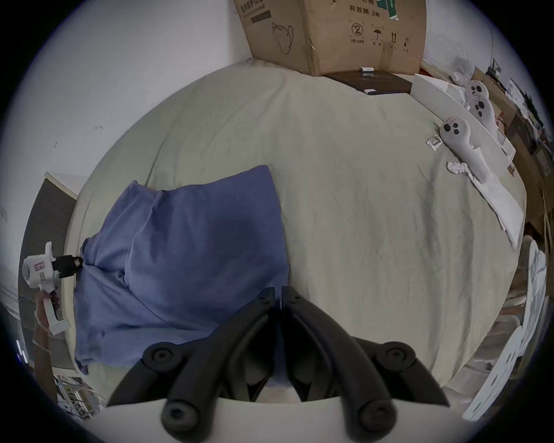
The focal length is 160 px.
| estimated 3D distance, pixel [186, 276] to pixel [415, 259] (centimetres) | 23.0 |
| pixel [415, 259] z distance from camera (centimetres) | 11.5 |
| estimated depth of pixel [336, 308] (centimetres) | 11.6 |
| pixel [232, 106] depth (centimetres) | 27.8 |
| viewer distance to pixel [199, 238] (centimetres) | 16.6 |
| lens-to-pixel [186, 276] distance (centimetres) | 15.2 |
| camera-to-pixel [184, 183] distance (centimetres) | 20.7 |
